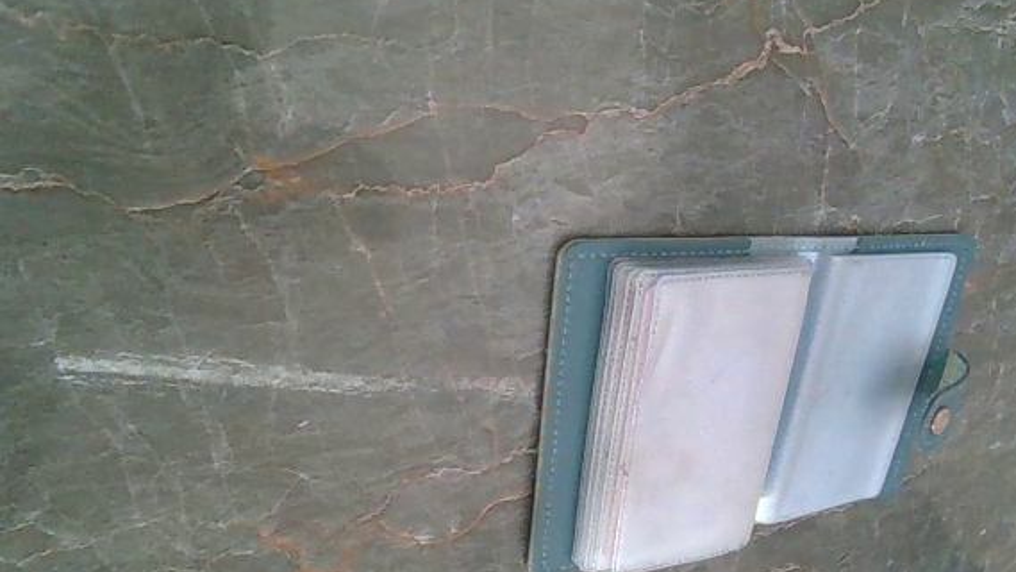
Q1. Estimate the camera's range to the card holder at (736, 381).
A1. The camera is separated from the card holder at (736, 381) by 0.197m.

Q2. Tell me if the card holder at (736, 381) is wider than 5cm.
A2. Yes

